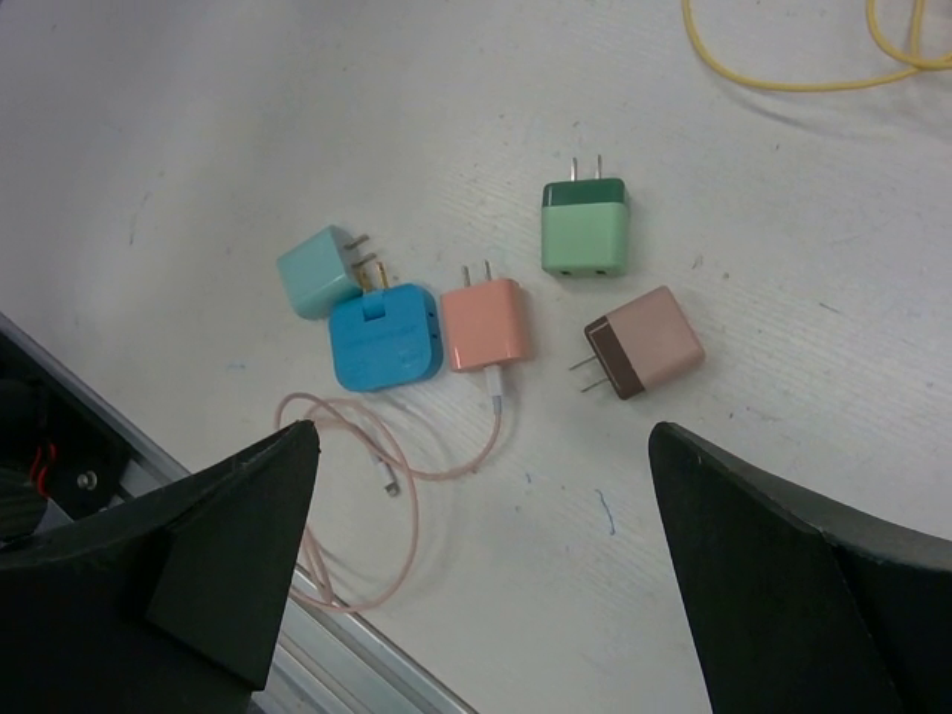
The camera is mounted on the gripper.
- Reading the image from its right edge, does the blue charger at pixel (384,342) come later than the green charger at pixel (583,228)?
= yes
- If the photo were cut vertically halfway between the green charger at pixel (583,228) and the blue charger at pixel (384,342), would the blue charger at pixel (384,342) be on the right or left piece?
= left
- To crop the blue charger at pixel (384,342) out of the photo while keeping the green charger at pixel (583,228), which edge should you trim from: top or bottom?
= bottom
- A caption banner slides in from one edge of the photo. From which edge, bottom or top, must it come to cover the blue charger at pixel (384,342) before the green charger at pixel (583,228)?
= bottom
